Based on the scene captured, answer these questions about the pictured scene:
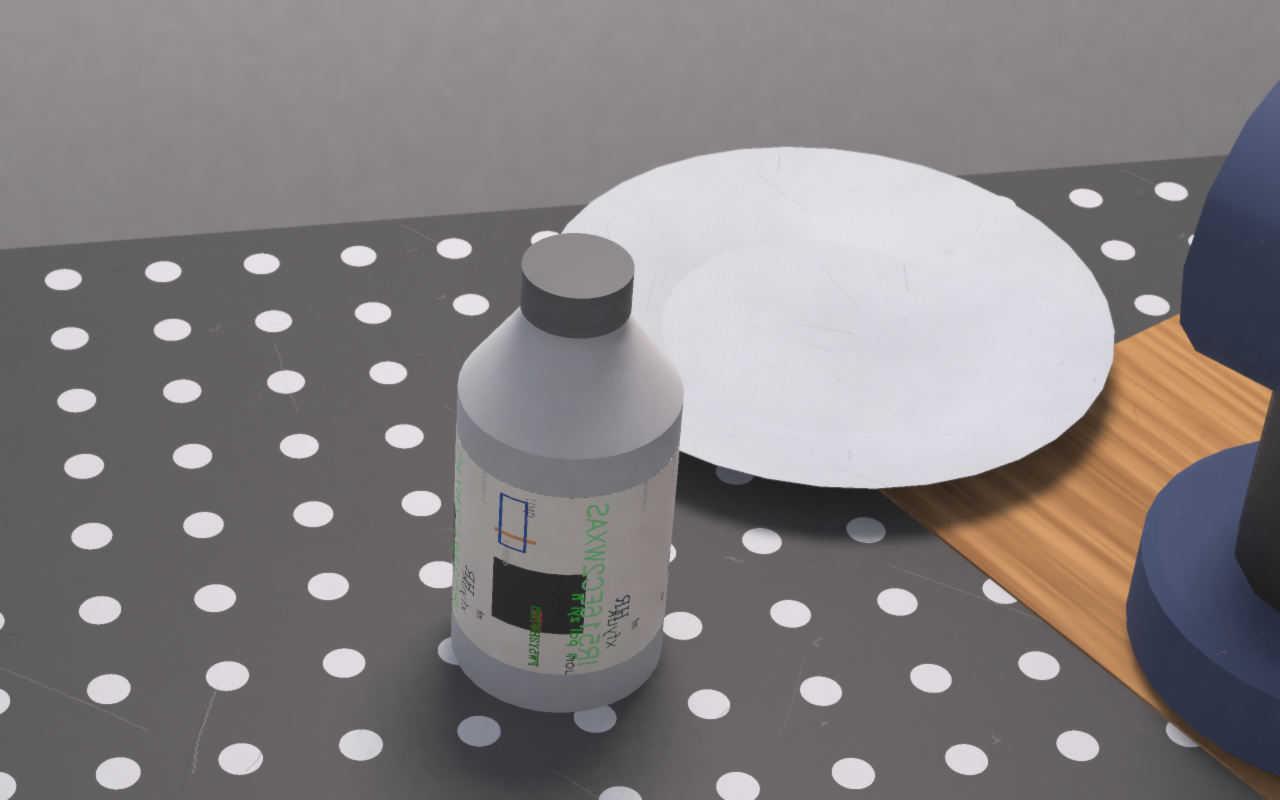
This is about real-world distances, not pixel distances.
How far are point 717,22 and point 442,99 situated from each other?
0.13m

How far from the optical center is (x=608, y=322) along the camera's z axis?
0.73 metres

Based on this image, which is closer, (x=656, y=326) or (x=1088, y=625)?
(x=1088, y=625)

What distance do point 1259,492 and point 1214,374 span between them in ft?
0.51

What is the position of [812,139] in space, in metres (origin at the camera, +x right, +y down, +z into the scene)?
(0.085, -0.128, 1.364)

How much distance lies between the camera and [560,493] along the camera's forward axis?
29.30 inches

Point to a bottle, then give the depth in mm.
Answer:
[565, 487], 743 mm

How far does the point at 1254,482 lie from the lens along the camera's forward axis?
0.79 meters

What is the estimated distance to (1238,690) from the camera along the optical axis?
0.78 meters

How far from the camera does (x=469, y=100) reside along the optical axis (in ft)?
4.29

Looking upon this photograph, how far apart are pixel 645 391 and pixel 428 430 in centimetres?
16.3

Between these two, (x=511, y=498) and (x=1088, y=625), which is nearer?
(x=511, y=498)

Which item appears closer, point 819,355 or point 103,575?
point 103,575

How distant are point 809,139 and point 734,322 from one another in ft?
1.44

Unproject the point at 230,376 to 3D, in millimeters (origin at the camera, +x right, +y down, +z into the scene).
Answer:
(-134, -8, 908)

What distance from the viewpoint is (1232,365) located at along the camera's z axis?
76.8 centimetres

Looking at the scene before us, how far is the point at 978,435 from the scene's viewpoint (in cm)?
88.6

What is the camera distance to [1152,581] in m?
0.81
